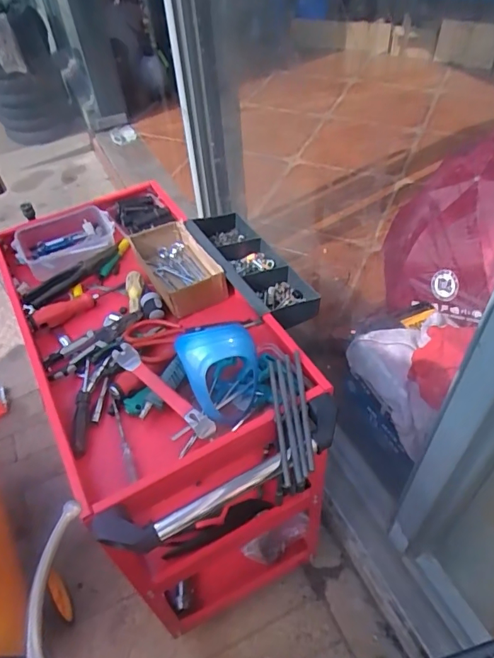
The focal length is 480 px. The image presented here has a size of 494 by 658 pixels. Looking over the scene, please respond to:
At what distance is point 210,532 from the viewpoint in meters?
0.868

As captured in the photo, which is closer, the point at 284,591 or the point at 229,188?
the point at 284,591

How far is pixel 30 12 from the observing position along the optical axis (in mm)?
2256

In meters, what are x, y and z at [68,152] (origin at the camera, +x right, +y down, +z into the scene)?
(-0.906, -0.897, 2.450)

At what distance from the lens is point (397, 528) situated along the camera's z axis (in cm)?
94.7

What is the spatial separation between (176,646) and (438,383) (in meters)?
0.800

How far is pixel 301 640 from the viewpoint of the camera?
40.91 inches

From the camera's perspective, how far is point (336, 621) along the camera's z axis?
41.54 inches

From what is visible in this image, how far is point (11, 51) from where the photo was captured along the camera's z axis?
6.863 feet

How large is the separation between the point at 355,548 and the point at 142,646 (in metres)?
0.508

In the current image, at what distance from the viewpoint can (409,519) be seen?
91.5 cm

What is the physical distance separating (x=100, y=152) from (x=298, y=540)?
6.679ft

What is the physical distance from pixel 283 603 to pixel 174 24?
1361 mm

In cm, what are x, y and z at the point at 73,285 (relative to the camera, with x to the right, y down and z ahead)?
(-31.7, -8.0, 88.3)

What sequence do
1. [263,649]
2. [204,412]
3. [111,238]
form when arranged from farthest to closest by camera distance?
[263,649]
[111,238]
[204,412]

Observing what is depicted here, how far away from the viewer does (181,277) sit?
0.896 m

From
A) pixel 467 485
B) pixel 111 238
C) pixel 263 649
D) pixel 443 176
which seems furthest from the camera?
pixel 443 176

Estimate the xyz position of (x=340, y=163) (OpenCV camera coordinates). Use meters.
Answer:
(0.430, -0.761, 2.211)

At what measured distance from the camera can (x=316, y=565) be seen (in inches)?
44.80

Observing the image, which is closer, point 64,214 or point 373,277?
point 64,214

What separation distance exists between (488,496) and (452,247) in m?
0.716

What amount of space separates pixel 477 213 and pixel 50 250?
963 millimetres

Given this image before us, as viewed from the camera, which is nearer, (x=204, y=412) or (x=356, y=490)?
(x=204, y=412)
